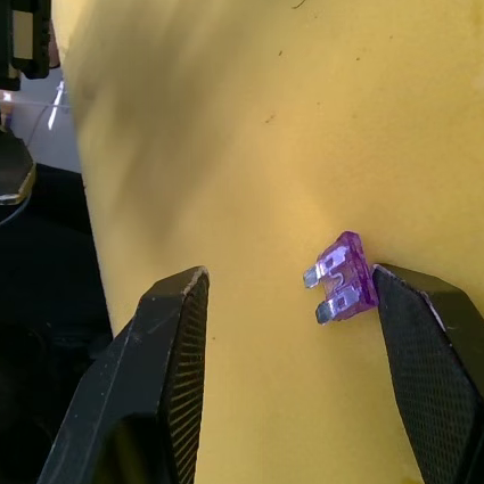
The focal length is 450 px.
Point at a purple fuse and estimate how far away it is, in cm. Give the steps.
Position in the image: (344, 278)
Opposite edges: (328, 247), (350, 317)
Size in the image = sqrt((350 - 328)^2 + (317 - 247)^2) = 73 px
Actual size ≈ 1.8 cm
Depth = focal length * actual size / size in the image = 450 * 1.8 / 73 = 11.1 cm
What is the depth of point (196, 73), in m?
0.176
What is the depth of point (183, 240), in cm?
17.1
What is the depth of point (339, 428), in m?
0.103
